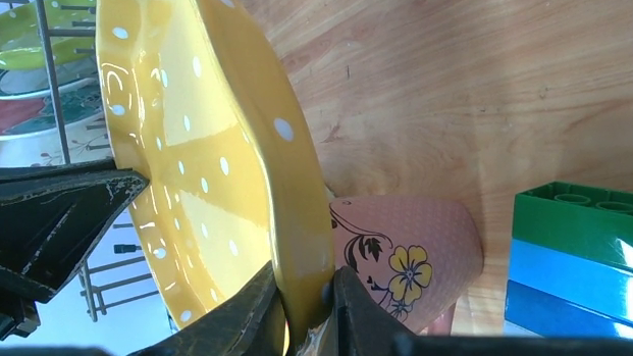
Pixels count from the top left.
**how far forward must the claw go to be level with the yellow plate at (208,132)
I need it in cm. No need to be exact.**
6 cm

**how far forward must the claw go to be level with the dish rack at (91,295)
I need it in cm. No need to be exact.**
12 cm

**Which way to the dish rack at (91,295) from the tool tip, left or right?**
Left

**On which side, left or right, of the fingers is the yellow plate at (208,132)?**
Left

